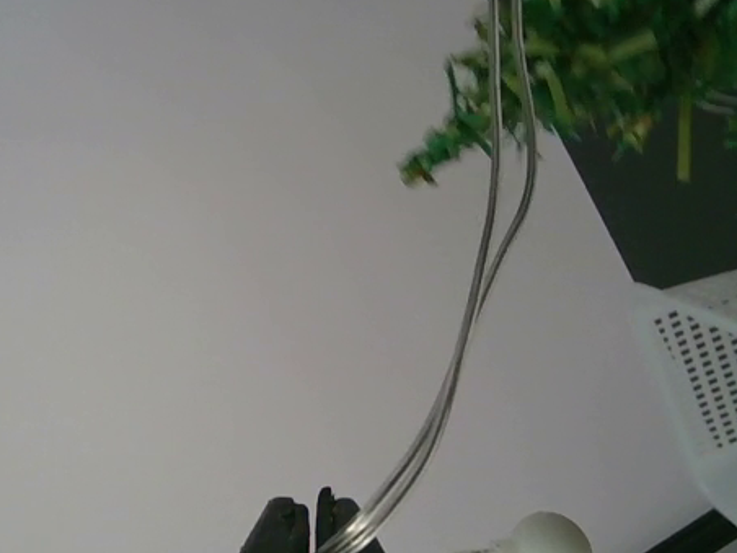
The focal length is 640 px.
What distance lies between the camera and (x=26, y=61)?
24.46 inches

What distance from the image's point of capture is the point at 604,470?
782mm

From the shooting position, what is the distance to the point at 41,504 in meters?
0.656

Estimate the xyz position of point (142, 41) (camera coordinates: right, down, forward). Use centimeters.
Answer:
(-23.0, -23.9, 64.2)

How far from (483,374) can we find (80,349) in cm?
44.5

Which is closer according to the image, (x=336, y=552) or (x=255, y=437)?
(x=336, y=552)

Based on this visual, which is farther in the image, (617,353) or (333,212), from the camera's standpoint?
(617,353)

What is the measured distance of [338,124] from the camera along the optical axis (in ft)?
2.255

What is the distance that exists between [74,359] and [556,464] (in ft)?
1.844

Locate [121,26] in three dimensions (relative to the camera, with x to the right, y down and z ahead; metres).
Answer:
(-0.250, -0.252, 0.637)

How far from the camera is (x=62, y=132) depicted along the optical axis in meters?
0.633

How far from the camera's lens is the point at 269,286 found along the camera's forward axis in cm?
68.7

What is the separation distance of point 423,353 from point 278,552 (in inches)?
26.10

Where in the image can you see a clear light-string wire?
[481,258]

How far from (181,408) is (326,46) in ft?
1.362

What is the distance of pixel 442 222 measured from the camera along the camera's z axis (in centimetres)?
71.8

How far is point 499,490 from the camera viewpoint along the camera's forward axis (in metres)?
0.758

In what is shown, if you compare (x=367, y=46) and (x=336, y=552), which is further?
(x=367, y=46)
